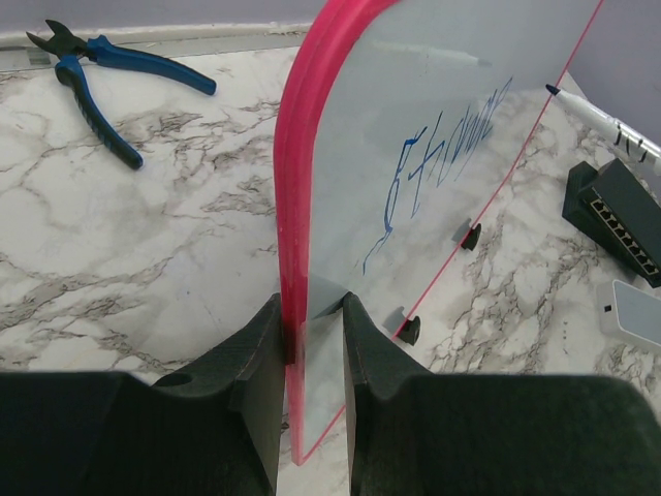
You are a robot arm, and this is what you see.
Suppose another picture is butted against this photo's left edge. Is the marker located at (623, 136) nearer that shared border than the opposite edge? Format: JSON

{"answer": "no"}

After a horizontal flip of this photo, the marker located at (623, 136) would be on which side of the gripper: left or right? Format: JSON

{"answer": "left"}

